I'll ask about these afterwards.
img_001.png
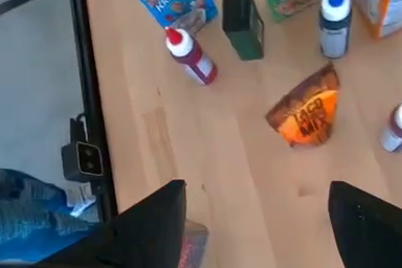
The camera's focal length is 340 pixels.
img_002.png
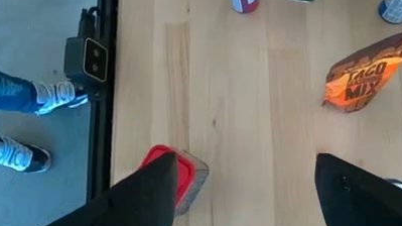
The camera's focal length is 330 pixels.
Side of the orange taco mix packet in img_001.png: right.
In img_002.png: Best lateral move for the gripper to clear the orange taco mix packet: left.
